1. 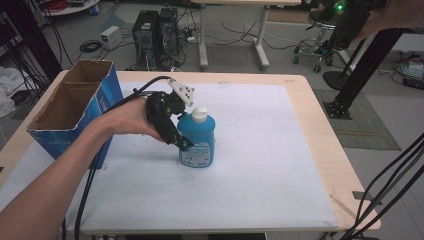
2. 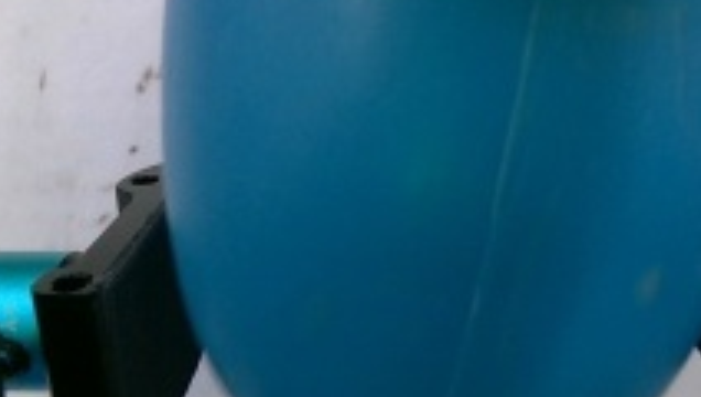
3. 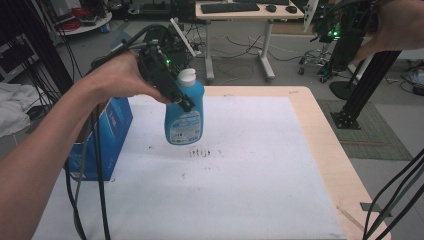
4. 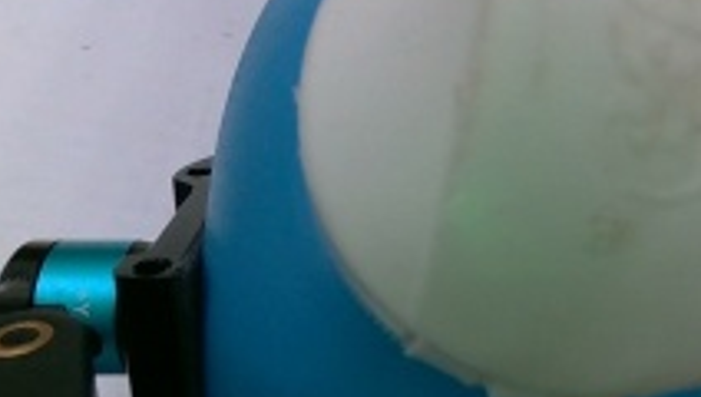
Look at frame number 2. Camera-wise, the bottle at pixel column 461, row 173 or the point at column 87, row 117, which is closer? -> The bottle at pixel column 461, row 173
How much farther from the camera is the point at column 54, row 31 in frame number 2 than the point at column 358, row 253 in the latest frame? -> 16.1 cm
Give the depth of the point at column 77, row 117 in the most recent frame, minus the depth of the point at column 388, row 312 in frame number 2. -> 28.3 cm
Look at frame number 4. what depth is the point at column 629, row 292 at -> Approx. 5.9 cm
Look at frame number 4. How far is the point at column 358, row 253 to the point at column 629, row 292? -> Approx. 2.3 cm
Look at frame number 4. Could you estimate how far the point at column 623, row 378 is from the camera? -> Approx. 6.2 cm
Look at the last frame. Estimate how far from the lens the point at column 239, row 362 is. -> Approx. 7.8 cm
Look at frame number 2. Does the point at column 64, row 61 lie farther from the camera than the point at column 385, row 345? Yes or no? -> Yes
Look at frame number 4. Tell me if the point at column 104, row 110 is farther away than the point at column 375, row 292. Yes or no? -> Yes
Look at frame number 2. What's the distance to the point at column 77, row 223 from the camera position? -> Approx. 21.1 cm
